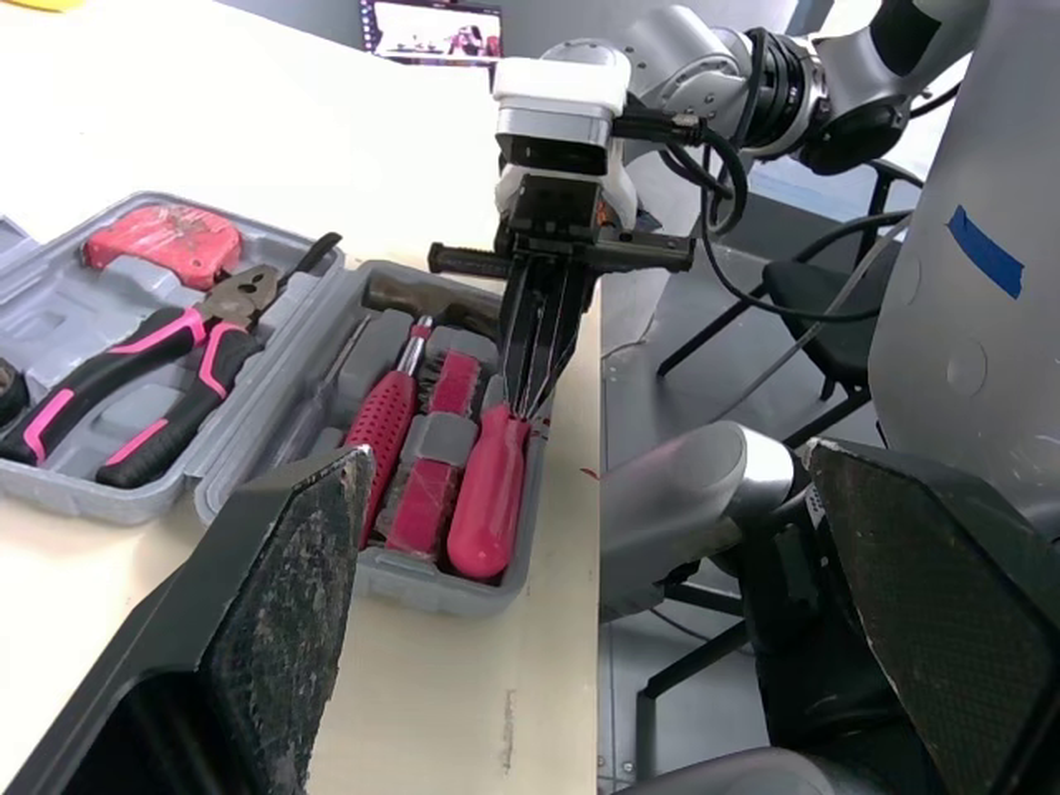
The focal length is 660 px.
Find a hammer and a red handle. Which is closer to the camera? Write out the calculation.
Hammer: at (436, 298), depth ≈ 34.4 cm
Red handle: at (489, 489), depth ≈ 24.5 cm
Depths: 24.5 < 34.4
Answer: red handle
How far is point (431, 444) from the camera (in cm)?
25.7
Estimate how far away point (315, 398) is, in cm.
26.2
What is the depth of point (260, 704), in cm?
6.3
